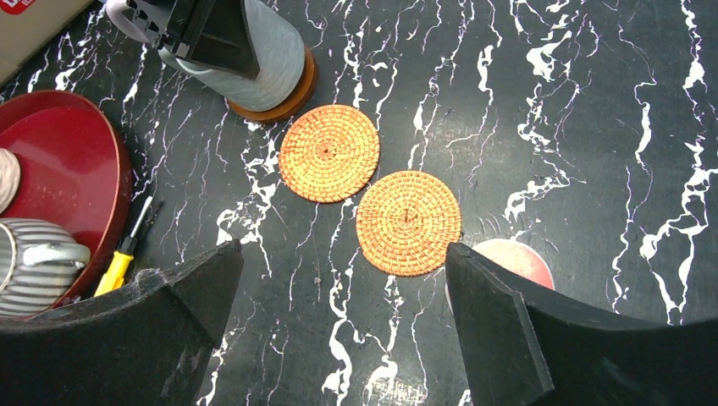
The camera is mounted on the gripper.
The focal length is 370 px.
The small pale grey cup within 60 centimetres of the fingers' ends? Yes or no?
Yes

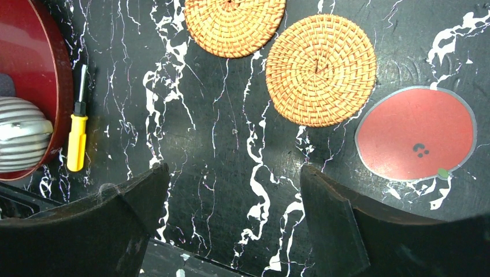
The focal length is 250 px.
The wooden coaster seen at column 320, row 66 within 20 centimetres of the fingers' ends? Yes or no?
Yes

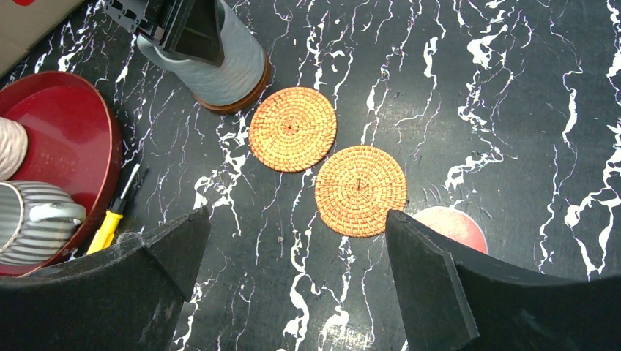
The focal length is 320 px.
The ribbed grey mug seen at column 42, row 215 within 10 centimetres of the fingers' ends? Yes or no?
No

